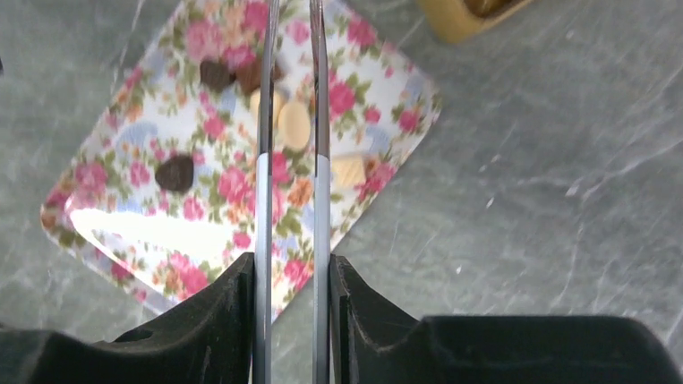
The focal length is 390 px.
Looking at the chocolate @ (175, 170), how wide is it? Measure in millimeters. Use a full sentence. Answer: The chocolate @ (175, 170) is approximately 30 millimeters in width.
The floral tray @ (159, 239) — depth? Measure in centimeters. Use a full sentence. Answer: The z-distance from the camera to the floral tray @ (159, 239) is 33.9 centimeters.
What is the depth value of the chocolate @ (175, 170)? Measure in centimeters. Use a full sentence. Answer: Looking through the camera, the chocolate @ (175, 170) is about 31.5 centimeters away.
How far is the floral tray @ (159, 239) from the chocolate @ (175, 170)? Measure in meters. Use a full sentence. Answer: The distance of the floral tray @ (159, 239) from the chocolate @ (175, 170) is about 0.067 meters.
